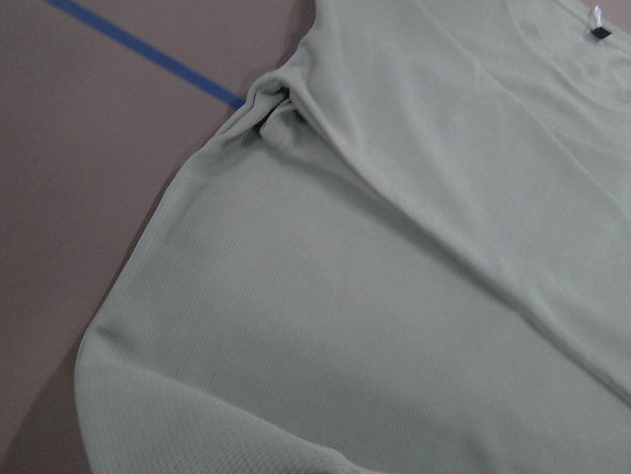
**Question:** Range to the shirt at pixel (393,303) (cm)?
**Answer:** ~33.6 centimetres

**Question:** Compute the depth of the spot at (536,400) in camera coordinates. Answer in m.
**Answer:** ~0.353 metres

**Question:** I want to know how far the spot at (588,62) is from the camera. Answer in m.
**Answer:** ~0.470 metres

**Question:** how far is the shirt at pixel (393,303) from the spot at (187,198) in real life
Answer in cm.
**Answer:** ~15.4 centimetres

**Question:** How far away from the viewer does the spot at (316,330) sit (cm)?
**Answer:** ~31.4 centimetres

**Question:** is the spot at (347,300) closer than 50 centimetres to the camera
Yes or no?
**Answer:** yes

